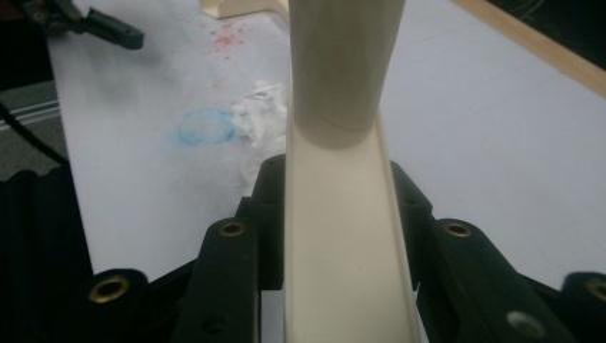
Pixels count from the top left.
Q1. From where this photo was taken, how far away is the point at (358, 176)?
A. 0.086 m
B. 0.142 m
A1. A

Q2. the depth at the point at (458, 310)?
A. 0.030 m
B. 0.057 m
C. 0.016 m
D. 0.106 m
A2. B

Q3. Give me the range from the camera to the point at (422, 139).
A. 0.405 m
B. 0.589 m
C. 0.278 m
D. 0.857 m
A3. C

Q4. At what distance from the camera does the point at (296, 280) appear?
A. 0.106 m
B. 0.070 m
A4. B

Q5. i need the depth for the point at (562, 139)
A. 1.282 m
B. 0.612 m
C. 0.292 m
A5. C

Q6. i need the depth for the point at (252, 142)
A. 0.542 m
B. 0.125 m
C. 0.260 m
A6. C

